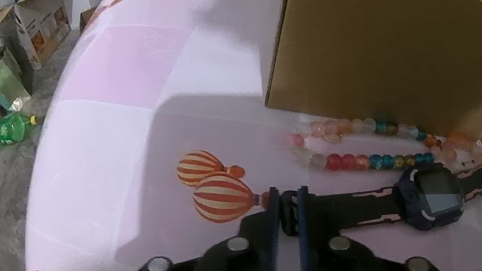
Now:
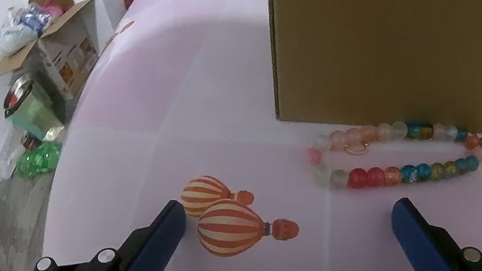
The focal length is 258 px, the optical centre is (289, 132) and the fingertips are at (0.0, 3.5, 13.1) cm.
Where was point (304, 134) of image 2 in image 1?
[289, 121]
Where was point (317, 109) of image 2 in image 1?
[301, 100]
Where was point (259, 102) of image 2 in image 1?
[248, 88]
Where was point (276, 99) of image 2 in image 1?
[268, 89]
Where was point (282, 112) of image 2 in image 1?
[270, 100]
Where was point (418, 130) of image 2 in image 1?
[385, 127]
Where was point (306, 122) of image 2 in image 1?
[290, 111]
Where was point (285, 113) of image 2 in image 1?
[272, 101]
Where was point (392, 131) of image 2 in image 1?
[363, 126]
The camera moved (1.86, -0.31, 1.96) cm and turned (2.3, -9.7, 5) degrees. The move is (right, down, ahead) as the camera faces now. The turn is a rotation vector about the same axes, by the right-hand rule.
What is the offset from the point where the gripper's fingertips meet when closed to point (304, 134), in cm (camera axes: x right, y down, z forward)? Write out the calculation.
In image 1: (289, 121)
Lens distortion: small
Corrected for the turn = (289, 121) rotated by (-2.3, 9.7, -5) degrees = (333, 129)
Shift in x = 333 − 304 = 29 px
Pixels from centre = 333 − 289 = 44 px
Depth = (focal length × move right − pixels from centre × move ahead) ÷ shift = (258 × 1.86 − 44 × 1.96) ÷ 29 = (479.88 − 86.24) ÷ 29 = 393.64 ÷ 29 = 13.6 cm
Right of the camera = (x − centre x) × depth ÷ focal length = (304 − 289) × 13.6 ÷ 258 = 0.8 cm
Down from the camera = (y − centre y) × depth ÷ focal length = (134 − 132) × 13.6 ÷ 258 = 0.1 cm
Offset = (right, down, depth) − fingertips = (0.8, 0.1, 13.6) − (0.0, 3.5, 13.1) = (0.8, -3.4, 0.5) cm
If I closed now, would that point be between the fingertips? no
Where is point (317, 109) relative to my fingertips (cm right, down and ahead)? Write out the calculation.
In image 1: (301, 100)
Lens distortion: small
Corrected for the turn = (301, 100) rotated by (-2.3, 9.7, -5) degrees = (343, 107)
Shift in x = 343 − 317 = 26 px
Pixels from centre = 343 − 289 = 54 px
Depth = (focal length × move right − pixels from centre × move ahead) ÷ shift = (258 × 1.86 − 54 × 1.96) ÷ 26 = (479.88 − 105.84) ÷ 26 = 374.04 ÷ 26 = 14.4 cm
Right of the camera = (x − centre x) × depth ÷ focal length = (317 − 289) × 14.4 ÷ 258 = 1.6 cm
Down from the camera = (y − centre y) × depth ÷ focal length = (109 − 132) × 14.4 ÷ 258 = -1.3 cm
Offset = (right, down, depth) − fingertips = (1.6, -1.3, 14.4) − (0.0, 3.5, 13.1) = (1.6, -4.8, 1.3) cm
If I closed now, would that point be between the fingertips? no
